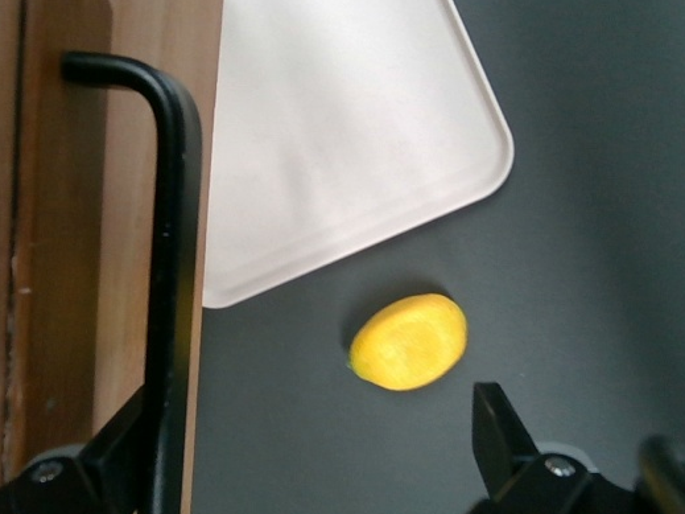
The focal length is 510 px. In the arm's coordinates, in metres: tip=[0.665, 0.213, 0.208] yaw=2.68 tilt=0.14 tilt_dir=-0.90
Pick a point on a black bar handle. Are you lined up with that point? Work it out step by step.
Black bar handle: pixel (173, 296)
Going straight down, the gripper lands at: (377, 267)
Error right in the picture ≈ -0.026 m
Error up in the picture ≈ 0.037 m (as if seen from straight overhead; perspective puts the point's pixel below the landing spot)
Picture right, in the arm's axes = (cos(yaw), sin(yaw)) = (cos(2.68), sin(2.68)) = (-0.895, 0.445)
Picture up, in the arm's axes = (-sin(yaw), cos(yaw)) = (-0.445, -0.895)
Move = error right × picture right + error up × picture up = -0.026 × (-0.895, 0.445) + 0.037 × (-0.445, -0.895) = (0.007, -0.045) m
New position = tip + move = (0.665, 0.213) + (0.007, -0.045) = (0.672, 0.168) m
Length of the move = √(0.007² + (-0.045)²) = 0.046 m
Lined up (within 0.02 m)? 0.046 ≥ 0.02, so no
